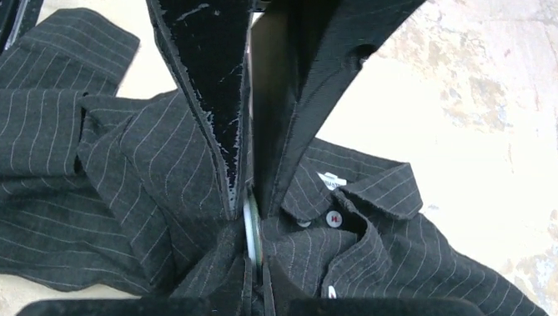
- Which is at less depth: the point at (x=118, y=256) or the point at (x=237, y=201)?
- The point at (x=237, y=201).
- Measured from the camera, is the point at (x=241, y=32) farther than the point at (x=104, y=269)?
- No.
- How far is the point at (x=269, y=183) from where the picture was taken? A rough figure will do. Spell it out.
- Thirteen centimetres.
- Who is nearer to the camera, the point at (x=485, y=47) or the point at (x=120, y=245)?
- The point at (x=120, y=245).
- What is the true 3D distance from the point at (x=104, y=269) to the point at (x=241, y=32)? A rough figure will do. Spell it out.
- Twenty-two centimetres.
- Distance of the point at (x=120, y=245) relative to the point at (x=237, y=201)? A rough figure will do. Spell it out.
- Fifteen centimetres.
